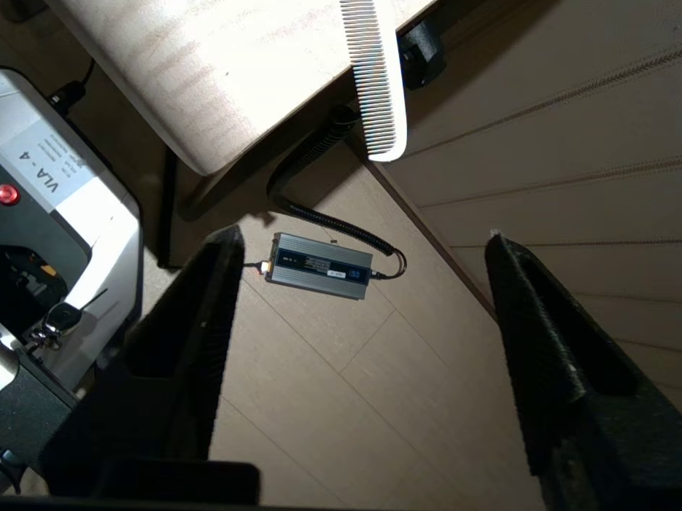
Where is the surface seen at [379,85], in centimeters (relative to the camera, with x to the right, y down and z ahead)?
(2.0, -8.8, 24.3)

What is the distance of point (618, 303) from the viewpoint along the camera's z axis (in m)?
0.715

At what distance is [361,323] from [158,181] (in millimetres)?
525

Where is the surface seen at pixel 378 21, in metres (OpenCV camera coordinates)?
(0.018, -0.116, 0.232)

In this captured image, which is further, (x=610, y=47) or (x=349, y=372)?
(x=349, y=372)

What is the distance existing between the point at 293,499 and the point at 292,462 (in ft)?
0.284

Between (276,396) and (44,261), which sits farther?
(276,396)

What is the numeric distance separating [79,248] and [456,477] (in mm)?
987

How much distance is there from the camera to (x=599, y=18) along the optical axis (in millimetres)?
447

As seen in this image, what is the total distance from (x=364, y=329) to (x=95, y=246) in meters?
0.596

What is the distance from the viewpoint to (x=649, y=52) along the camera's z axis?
17.27 inches

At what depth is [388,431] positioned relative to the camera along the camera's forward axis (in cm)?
106.9

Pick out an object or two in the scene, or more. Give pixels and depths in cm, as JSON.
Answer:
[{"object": "comb", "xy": [373, 76], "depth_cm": 24.1}, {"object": "grey power box", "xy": [319, 264], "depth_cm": 101.7}]

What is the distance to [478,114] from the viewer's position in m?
0.675

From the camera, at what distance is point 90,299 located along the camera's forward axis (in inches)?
25.14

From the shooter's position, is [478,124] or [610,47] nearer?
[610,47]

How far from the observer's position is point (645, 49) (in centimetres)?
44.0

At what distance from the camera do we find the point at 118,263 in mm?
662
